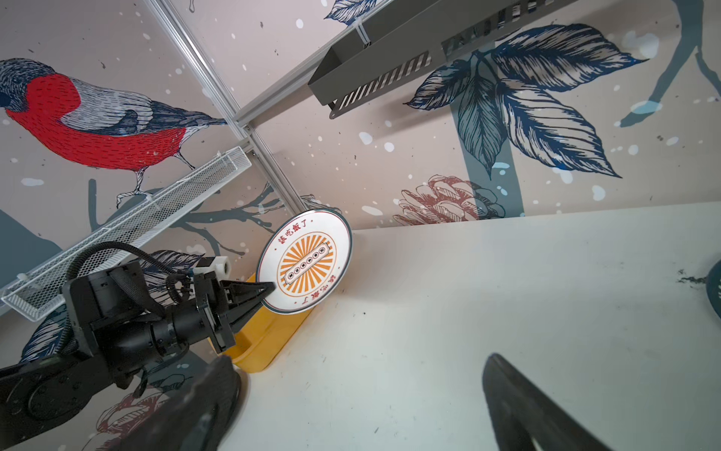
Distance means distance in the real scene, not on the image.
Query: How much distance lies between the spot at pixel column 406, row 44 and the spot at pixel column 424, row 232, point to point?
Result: 40.6 cm.
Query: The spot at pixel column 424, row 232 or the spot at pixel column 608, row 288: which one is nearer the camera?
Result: The spot at pixel column 608, row 288.
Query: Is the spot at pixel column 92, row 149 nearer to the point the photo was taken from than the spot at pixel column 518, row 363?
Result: Nope.
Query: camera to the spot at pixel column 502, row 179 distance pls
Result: 50.7 cm.
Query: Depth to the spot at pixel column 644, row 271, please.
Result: 33.6 cm.
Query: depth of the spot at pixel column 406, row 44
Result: 29.3 cm.
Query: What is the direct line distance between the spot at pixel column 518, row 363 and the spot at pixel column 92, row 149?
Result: 83.0 cm.
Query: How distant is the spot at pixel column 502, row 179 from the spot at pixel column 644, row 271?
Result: 24.1 cm.
